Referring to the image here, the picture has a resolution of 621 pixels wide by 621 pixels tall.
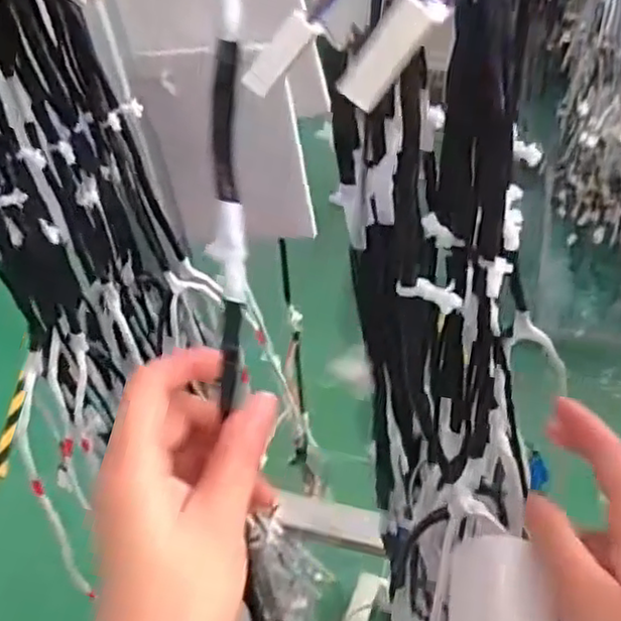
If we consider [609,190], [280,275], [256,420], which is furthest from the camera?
[609,190]

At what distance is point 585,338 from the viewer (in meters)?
1.990

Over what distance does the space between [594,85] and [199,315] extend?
139.9 cm

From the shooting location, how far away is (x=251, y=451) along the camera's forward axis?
297 mm

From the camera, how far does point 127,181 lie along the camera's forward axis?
1.911 feet

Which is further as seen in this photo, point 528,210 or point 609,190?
point 528,210

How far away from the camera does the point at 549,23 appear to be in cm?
248.4

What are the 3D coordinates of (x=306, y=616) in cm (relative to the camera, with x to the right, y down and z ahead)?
(-0.6, 48.7, 108.7)

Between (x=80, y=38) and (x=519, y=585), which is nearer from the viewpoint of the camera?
(x=519, y=585)

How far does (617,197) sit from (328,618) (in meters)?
1.372

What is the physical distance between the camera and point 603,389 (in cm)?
194.2

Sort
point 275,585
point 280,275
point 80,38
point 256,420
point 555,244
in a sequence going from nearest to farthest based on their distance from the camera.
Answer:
point 256,420 → point 80,38 → point 280,275 → point 275,585 → point 555,244

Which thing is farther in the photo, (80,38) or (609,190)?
(609,190)

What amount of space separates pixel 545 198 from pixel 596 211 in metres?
0.586

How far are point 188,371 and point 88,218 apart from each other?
0.991 ft

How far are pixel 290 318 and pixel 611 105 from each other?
45.13 inches

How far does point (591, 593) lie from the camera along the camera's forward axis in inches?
11.66

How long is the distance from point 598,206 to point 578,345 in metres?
0.409

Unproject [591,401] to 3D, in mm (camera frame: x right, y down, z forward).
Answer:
(812, 264, 1955)

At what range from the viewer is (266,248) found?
90.1cm

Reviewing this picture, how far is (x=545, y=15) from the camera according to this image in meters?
2.485

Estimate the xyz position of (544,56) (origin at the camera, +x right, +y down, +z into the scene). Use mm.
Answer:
(898, -971, 2596)

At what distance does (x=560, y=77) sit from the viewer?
8.579 feet
